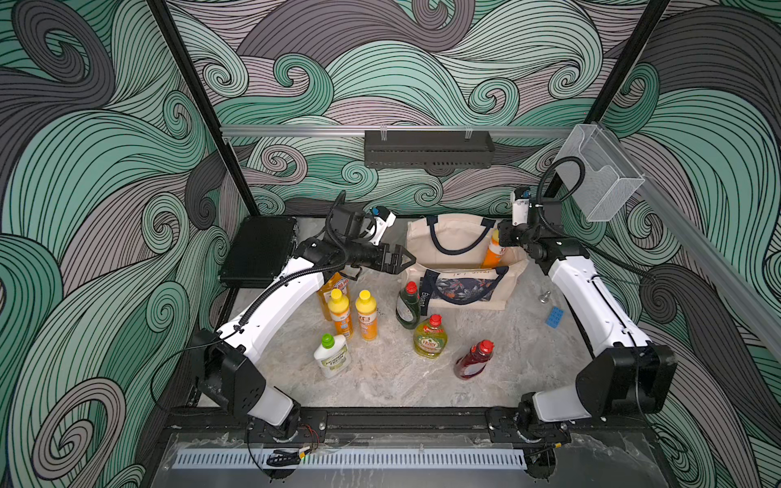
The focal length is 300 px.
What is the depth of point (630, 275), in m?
0.819
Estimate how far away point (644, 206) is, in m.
0.773
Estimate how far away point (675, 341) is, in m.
0.693
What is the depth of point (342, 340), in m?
0.752
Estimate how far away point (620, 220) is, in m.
0.851
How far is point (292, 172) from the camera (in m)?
1.123
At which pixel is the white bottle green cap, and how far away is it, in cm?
(333, 357), 74.7 cm
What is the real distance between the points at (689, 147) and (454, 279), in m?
0.610
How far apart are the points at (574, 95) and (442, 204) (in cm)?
55.9
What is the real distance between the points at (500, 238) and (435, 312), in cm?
34.4
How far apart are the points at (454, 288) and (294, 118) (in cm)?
74.2
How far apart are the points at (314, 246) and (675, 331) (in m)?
0.853
